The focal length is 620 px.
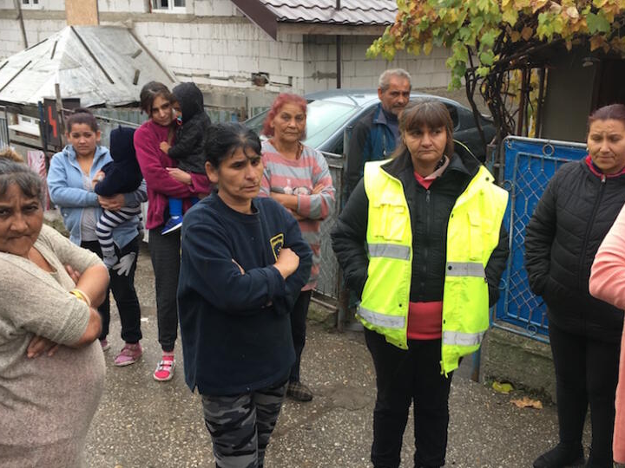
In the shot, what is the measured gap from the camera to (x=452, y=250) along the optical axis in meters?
2.64

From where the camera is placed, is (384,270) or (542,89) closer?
(384,270)

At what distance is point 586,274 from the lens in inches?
110

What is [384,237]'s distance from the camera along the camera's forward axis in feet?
8.89

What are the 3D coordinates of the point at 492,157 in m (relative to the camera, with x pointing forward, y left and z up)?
(4.95, -1.46, 0.62)

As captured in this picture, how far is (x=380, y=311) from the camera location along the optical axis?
2.69 m

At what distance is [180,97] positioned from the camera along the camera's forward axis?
3899 millimetres

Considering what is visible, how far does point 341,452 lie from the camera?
3.42 metres

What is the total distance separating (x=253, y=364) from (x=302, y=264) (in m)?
0.47

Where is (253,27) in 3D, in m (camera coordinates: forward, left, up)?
(9.51, 0.89, 3.17)

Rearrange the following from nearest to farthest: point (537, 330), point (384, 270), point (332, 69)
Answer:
1. point (384, 270)
2. point (537, 330)
3. point (332, 69)

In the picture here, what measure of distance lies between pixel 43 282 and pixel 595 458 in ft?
8.45

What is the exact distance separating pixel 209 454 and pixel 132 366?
129 centimetres

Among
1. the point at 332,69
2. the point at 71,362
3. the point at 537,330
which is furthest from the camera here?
the point at 332,69

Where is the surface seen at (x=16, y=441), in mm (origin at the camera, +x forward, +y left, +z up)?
(2164, 1007, -710)

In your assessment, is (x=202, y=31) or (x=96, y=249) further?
(x=202, y=31)

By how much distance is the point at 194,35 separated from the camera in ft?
34.8

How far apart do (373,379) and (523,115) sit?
11.3 ft

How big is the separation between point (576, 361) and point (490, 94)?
3.06m

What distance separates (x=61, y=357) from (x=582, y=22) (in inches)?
147

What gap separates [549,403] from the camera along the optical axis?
380cm

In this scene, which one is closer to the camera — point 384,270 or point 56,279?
point 56,279

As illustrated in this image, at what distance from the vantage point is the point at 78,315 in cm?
216
